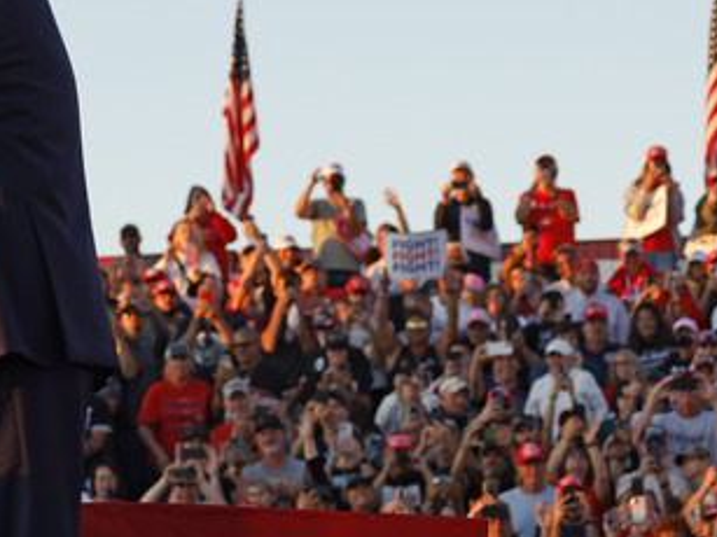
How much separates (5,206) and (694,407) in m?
8.90

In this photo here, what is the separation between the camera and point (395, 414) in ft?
44.6

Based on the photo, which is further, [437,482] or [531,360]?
[531,360]

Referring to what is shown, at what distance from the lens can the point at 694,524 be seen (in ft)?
37.2

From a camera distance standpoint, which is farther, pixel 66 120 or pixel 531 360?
pixel 531 360

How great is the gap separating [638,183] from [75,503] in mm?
14145

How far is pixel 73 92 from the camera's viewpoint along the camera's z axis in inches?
165

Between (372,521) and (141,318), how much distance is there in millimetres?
8713

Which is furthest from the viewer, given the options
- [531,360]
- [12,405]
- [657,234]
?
[657,234]

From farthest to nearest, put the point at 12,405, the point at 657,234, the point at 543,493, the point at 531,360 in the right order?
1. the point at 657,234
2. the point at 531,360
3. the point at 543,493
4. the point at 12,405

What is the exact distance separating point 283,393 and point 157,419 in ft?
4.03

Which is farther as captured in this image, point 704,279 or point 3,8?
point 704,279

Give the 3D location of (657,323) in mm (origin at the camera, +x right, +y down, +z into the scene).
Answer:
(1874, 343, 14354)

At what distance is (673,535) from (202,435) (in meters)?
3.33

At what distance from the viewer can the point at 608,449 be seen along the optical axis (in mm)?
12187

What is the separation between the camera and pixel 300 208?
18.4 meters

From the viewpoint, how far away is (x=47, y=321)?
13.2ft

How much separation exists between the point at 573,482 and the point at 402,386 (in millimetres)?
2149

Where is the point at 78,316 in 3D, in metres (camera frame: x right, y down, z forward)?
(-0.50, 0.08, 4.05)

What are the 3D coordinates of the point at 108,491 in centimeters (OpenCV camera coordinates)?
(-134, 120, 1227)

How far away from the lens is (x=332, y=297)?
16.7 metres

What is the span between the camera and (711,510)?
1117 centimetres

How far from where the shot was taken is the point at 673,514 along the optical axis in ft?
38.9
